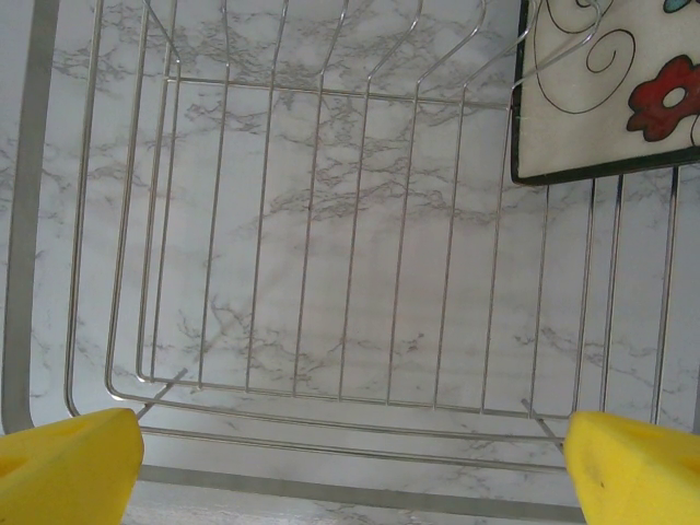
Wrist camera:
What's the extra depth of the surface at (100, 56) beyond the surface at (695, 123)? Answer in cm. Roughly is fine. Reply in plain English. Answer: The gap is 12 cm.
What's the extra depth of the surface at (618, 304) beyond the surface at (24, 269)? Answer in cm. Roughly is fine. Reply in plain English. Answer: The gap is 10 cm.
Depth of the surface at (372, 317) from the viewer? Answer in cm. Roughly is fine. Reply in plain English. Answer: Around 30 cm.
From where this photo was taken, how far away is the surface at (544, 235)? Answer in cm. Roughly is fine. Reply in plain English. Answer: Somewhere near 29 cm.
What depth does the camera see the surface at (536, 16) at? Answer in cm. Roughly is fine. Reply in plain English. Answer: Looks like 26 cm.
